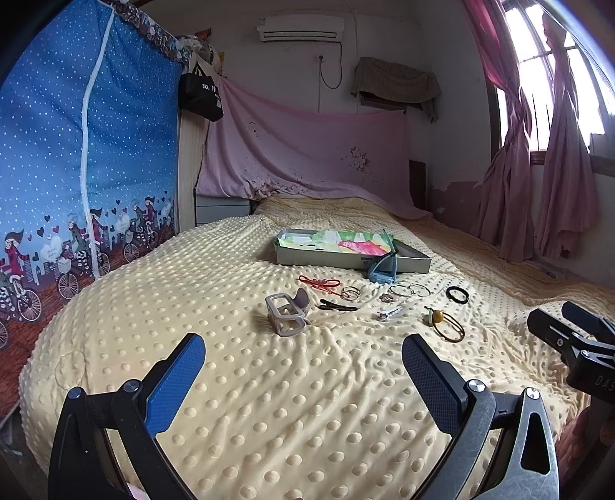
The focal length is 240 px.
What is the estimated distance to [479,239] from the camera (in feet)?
3.529

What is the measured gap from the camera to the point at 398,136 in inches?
69.38

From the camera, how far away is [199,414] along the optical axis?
15.9 centimetres

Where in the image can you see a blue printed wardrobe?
[77, 173]

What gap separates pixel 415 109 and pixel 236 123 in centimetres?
161.8

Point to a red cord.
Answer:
(319,284)

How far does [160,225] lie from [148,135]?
47.4 cm

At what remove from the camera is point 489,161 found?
1014 mm

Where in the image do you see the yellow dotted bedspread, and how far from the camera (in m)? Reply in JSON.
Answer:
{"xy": [269, 385], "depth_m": 0.201}

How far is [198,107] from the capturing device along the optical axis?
3.735 ft

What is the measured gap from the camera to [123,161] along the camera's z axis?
0.711m

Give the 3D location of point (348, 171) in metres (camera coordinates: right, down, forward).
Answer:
(0.370, -0.799, 1.831)

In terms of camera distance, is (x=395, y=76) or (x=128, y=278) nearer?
(x=128, y=278)

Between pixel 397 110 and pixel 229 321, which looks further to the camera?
pixel 397 110

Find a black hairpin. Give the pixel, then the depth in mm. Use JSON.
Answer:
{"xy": [338, 307], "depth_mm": 347}

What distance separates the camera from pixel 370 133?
176.9 centimetres

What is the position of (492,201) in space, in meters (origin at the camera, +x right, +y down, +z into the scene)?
(1.023, -0.360, 0.948)

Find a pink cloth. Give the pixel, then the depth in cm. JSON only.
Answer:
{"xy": [308, 154], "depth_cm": 179.2}

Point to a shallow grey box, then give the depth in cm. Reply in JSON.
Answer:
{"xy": [319, 261], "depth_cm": 47.1}

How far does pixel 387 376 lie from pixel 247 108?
7.029 ft

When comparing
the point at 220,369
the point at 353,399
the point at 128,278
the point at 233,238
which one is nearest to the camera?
the point at 353,399

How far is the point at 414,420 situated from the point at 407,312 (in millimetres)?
186

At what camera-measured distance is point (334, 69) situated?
5.193 feet
